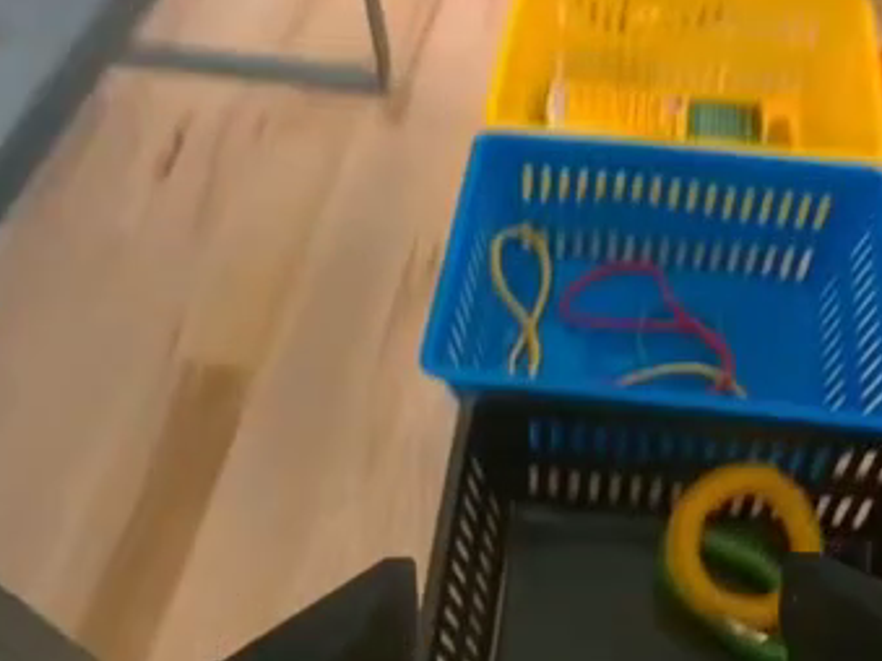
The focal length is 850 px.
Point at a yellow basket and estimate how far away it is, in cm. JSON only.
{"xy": [651, 55], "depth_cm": 39.6}
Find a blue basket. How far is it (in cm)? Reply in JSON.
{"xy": [779, 258], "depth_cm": 33.9}
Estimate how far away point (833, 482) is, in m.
0.269
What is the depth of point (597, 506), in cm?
29.4
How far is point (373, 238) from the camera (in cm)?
36.5
